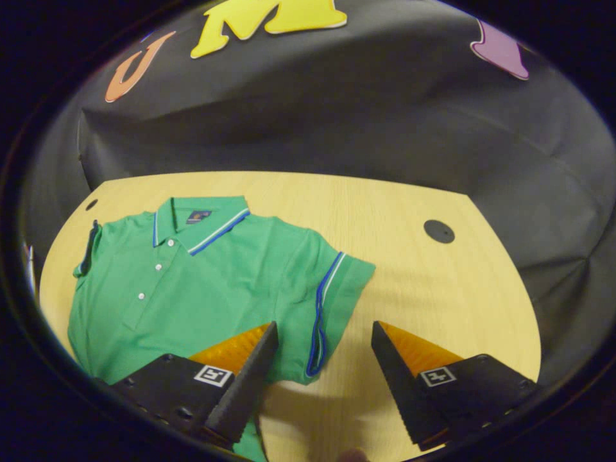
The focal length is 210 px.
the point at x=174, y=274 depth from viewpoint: 20 cm
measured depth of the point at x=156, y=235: 25 cm
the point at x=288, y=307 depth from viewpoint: 19 cm
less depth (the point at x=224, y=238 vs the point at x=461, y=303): the point at x=461, y=303
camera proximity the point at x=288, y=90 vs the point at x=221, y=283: the point at x=221, y=283
